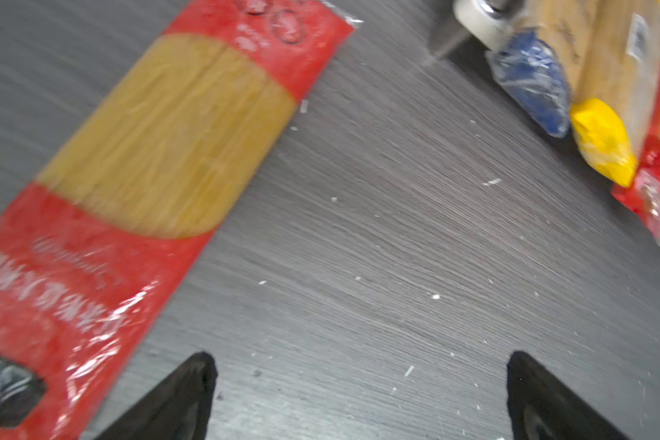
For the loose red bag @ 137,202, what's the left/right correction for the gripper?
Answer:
It's 10.7 centimetres left.
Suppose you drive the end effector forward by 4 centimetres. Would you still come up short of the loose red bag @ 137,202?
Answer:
yes
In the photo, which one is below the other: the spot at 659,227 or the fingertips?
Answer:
The fingertips appear below the spot at 659,227 in the photo.
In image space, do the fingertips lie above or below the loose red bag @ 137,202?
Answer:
The fingertips appear below the loose red bag @ 137,202 in the 2D image.
